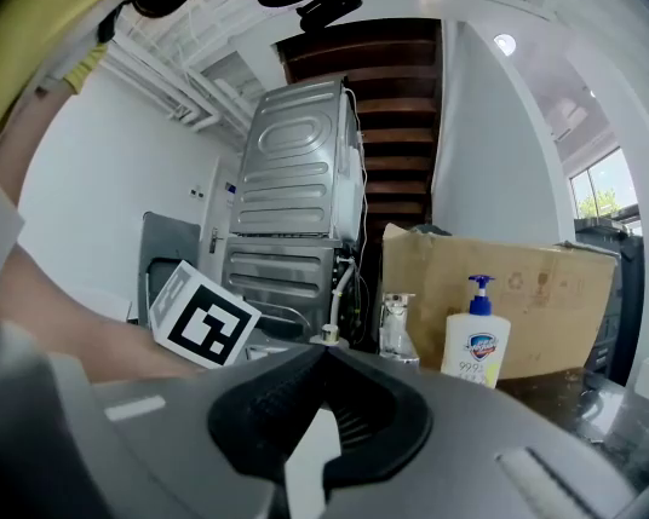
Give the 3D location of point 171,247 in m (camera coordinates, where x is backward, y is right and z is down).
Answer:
(-1.497, -1.503, -0.119)

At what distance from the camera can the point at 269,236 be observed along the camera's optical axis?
697 millimetres

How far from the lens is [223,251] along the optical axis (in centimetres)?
239.7

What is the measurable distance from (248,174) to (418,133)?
149.4cm

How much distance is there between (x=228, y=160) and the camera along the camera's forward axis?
2247 millimetres

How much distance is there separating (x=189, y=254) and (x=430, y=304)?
2162 millimetres

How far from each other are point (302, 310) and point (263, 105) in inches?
40.28

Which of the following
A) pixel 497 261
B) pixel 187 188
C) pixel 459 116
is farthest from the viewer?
pixel 187 188

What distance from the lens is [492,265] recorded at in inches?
9.35

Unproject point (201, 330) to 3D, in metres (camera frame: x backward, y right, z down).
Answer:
(-0.121, -0.095, 0.055)

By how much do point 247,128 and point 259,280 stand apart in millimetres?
2119

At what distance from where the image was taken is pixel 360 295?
3.029 ft

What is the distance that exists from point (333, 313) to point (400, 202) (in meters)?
1.838

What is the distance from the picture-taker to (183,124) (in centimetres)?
151.8

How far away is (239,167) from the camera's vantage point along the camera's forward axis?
245.4cm

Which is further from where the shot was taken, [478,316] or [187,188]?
[187,188]

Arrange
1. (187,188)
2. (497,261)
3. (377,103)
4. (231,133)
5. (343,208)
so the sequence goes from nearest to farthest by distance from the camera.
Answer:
(497,261)
(343,208)
(377,103)
(187,188)
(231,133)

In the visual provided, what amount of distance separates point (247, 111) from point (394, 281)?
2159mm

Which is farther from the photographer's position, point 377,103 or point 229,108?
point 229,108

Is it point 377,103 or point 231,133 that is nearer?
point 377,103

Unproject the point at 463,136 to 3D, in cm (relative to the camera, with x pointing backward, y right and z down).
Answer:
(-100.0, 102.0, -91.5)

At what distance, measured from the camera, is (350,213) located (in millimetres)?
665

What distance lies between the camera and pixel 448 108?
109.8 centimetres
